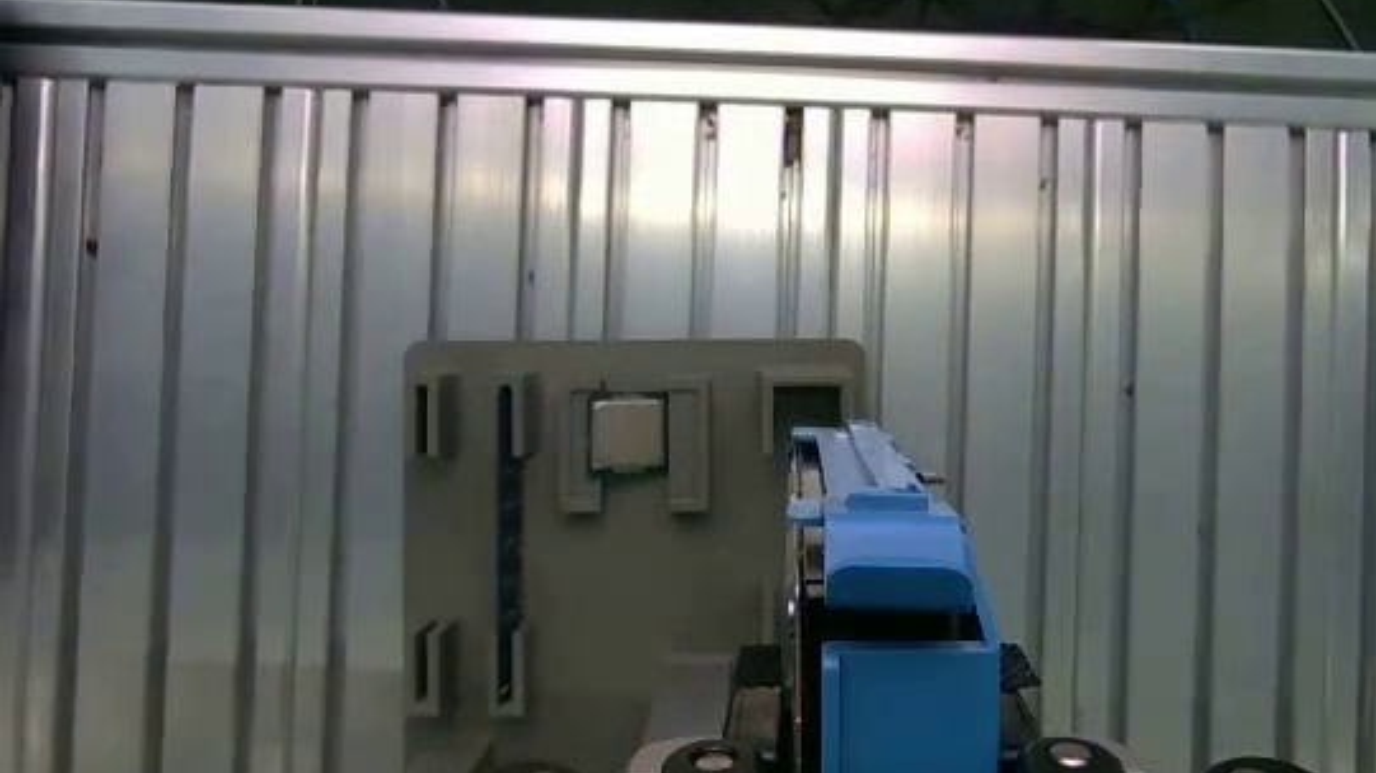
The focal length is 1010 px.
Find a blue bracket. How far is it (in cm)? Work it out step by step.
Location: (906, 697)
Edges: (823, 658), (998, 642)
Size in pixels = sqrt((998 - 823)^2 + (658 - 642)^2) = 176 px
True size: about 2.1 cm
Distance = focal length * true size / size in pixels = 1010 * 2.1 / 176 = 12.1 cm
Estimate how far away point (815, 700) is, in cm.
12.0
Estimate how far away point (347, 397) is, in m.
0.46
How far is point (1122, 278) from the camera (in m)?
0.48
